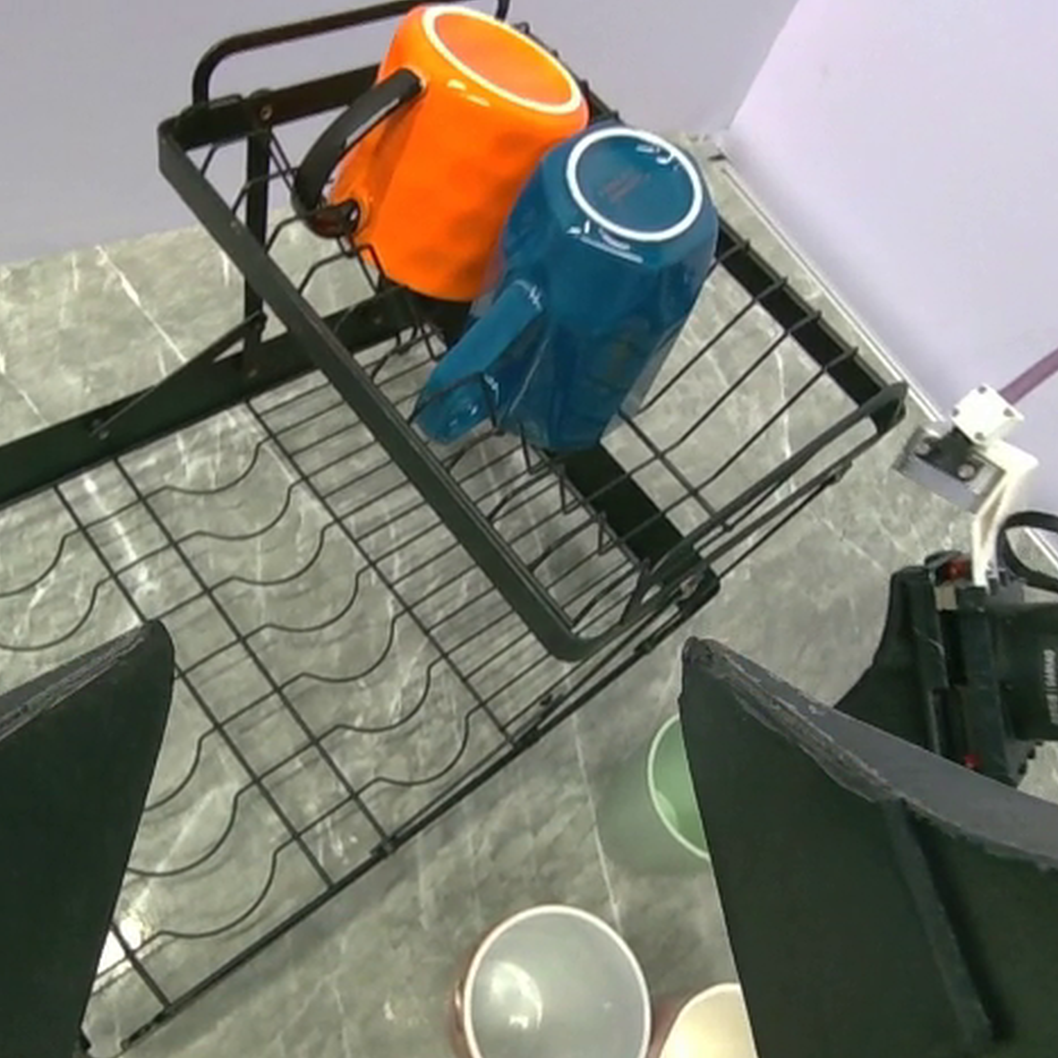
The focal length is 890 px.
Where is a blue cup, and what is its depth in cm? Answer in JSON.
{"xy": [610, 236], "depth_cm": 28.6}
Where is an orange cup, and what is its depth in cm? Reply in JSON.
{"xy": [440, 146], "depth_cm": 33.2}
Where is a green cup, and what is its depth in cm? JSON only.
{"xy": [651, 825], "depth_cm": 47.8}
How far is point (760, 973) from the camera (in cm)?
11.2
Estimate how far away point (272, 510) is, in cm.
54.7
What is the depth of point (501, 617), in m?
0.554
